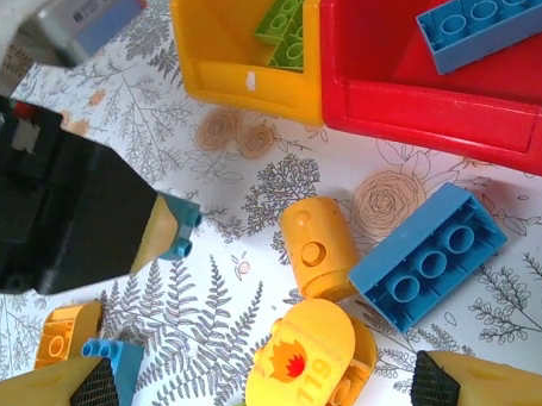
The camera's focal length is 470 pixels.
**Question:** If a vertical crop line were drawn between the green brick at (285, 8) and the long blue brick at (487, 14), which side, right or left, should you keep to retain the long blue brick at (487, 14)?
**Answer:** right

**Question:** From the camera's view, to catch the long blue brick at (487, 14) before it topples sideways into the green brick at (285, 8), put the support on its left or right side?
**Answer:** left

